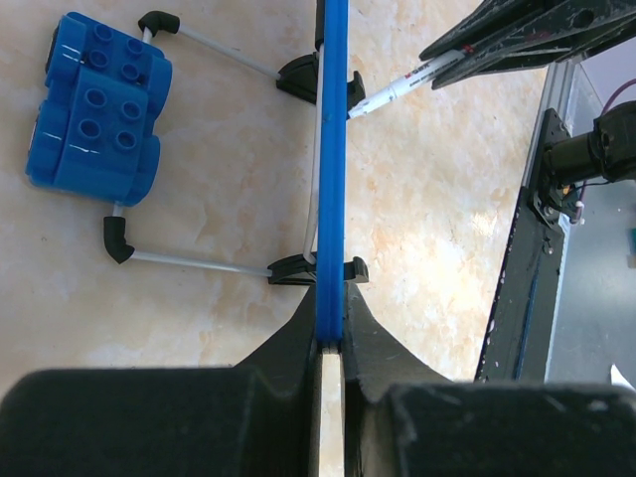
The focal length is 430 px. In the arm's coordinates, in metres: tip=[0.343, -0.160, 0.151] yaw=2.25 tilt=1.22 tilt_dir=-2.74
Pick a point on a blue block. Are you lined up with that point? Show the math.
Blue block: pixel (92, 156)
Going straight down, the gripper lands at: (193, 318)
Error right in the image ≈ -0.069 m
Error up in the image ≈ 0.070 m
Image right, in the arm's axes = (cos(yaw), sin(yaw)) = (cos(2.25), sin(2.25)) = (-0.628, 0.778)
Image up, in the arm's axes = (-sin(yaw), cos(yaw)) = (-0.778, -0.628)
Move = error right × image right + error up × image up = -0.069 × (-0.628, 0.778) + 0.070 × (-0.778, -0.628) = (-0.011, -0.098) m
New position = tip + move = (0.343, -0.160) + (-0.011, -0.098) = (0.332, -0.258) m
Distance to move = √((-0.011)² + (-0.098)²) = 0.099 m
Lined up (within 0.02 m)? 0.099 ≥ 0.02, so no
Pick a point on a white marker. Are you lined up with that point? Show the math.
White marker: pixel (429, 70)
Going straight down, the gripper lands at: (193, 318)
Error right in the image ≈ 0.082 m
Error up in the image ≈ 0.138 m
Image right, in the arm's axes = (cos(yaw), sin(yaw)) = (cos(2.25), sin(2.25)) = (-0.628, 0.778)
Image up, in the arm's axes = (-sin(yaw), cos(yaw)) = (-0.778, -0.628)
Move = error right × image right + error up × image up = 0.082 × (-0.628, 0.778) + 0.138 × (-0.778, -0.628) = (-0.159, -0.023) m
New position = tip + move = (0.343, -0.160) + (-0.159, -0.023) = (0.184, -0.183) m
Distance to move = √((-0.159)² + (-0.023)²) = 0.161 m
Lined up (within 0.02 m)? 0.161 ≥ 0.02, so no
